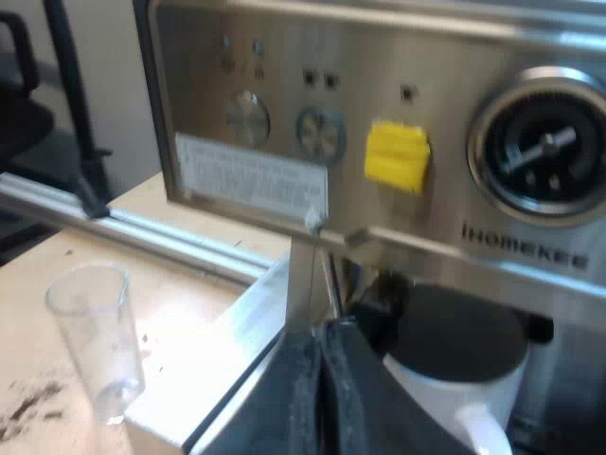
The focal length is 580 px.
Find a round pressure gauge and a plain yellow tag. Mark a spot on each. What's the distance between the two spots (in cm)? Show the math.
Round pressure gauge: pixel (544, 151), depth ~ 17.5 cm
Plain yellow tag: pixel (395, 154), depth ~ 19.1 cm
Gap in the image plane ~ 4.2 cm
Depth gap = 19.1 - 17.5 = 1.6 cm
Total distance = sqrt(gap in the image plane**2 + depth gap**2) = sqrt(4.2**2 + 1.6**2) = 4.5 cm
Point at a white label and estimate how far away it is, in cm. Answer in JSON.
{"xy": [251, 175], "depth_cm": 22.6}
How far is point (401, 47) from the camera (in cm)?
17.6
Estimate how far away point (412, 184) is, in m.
0.19
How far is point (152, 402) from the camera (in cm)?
39.2
